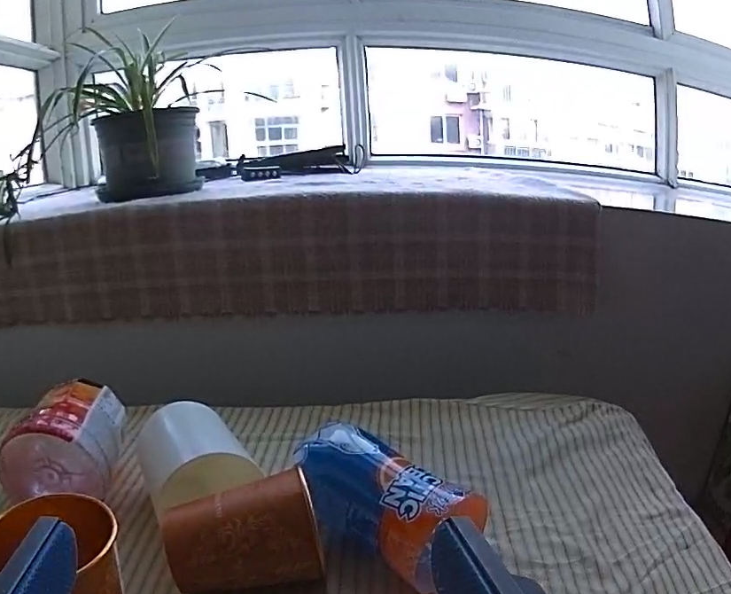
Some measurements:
Which has more distance from the camera: the spot at (287, 265) or the spot at (195, 20)? Tell me briefly.
That's the spot at (195, 20).

Which lies at a shorter distance from the camera: the spot at (52, 17) or the spot at (94, 518)? Tell me briefly.
Going with the spot at (94, 518).

How far into the scene is the spot at (98, 66), counting from the camera? Tell me briefly.
Its depth is about 1179 mm.

Checking: how far is the spot at (566, 12) from my camera right now? Tell me briefly.
Its depth is about 1258 mm.

How much distance separates the camera from the spot at (204, 582)? Tell me briefly.
Estimated at 257 mm.

How much is the distance from the spot at (94, 518) to the spot at (195, 20)? Tell me briefly.
I'd say 1267 mm.

